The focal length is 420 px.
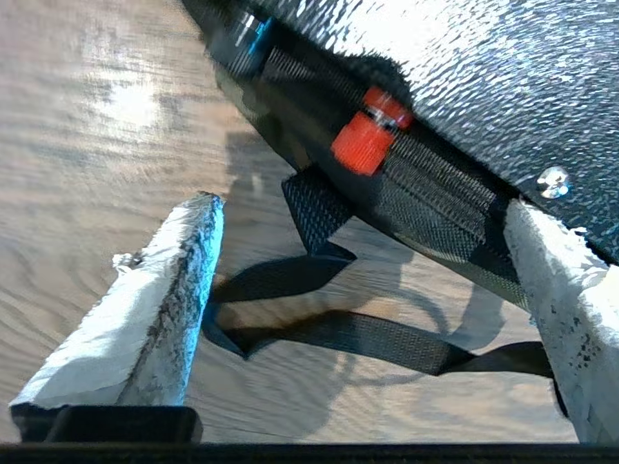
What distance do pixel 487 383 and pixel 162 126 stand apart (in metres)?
0.289

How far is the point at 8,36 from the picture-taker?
0.252 m

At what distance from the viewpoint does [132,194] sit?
0.277 meters

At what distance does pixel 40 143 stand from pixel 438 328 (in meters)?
0.291

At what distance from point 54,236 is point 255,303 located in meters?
0.144

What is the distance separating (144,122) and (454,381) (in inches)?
11.00

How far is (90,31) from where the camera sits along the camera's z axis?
248mm

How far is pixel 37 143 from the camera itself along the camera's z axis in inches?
10.66

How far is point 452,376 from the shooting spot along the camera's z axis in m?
0.302

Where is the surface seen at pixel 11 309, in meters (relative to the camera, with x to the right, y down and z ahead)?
(-0.217, 0.057, 0.309)

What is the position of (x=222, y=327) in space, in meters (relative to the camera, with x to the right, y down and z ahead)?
(-0.064, 0.068, 0.301)

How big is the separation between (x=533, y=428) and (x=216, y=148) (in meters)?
0.315

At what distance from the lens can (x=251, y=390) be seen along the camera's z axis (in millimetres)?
317

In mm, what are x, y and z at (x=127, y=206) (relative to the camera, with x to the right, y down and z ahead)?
(-121, -17, 279)

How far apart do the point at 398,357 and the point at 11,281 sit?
282 mm

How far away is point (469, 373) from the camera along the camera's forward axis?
30.1 centimetres

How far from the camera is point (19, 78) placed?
0.259m

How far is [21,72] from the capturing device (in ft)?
0.846
